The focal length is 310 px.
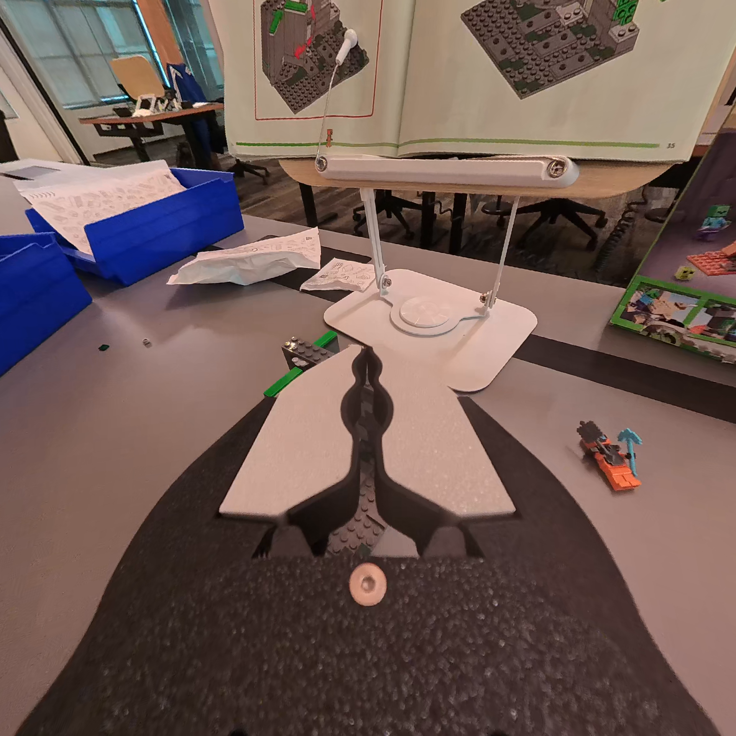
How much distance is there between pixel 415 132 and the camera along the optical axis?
24.3 centimetres

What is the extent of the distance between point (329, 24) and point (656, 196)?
10.756ft

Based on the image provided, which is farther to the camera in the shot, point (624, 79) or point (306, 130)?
point (306, 130)

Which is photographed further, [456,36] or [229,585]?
[456,36]

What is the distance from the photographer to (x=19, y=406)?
33.4 cm

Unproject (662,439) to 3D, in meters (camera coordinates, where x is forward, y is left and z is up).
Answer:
(0.247, -0.235, -0.057)

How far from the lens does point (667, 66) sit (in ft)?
0.59

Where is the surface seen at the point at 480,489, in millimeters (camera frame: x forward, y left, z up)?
(68, -25, -27)

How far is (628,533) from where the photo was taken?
0.20m

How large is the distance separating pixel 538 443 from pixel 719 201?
24.5cm

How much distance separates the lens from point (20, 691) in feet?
0.56

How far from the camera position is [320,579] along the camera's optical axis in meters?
0.05

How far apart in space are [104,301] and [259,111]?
389 millimetres

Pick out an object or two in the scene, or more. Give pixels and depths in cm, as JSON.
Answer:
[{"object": "lego box", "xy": [685, 294], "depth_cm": 29.2}, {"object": "dark grey lego build", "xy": [308, 352], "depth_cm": 23.7}, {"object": "open instruction booklet", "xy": [438, 79], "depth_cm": 22.6}, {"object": "white stand", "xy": [430, 318], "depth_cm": 36.7}]

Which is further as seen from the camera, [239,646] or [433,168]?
[433,168]

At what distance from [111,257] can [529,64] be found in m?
0.57

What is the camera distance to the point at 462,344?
340 millimetres

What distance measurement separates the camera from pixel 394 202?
2.28m
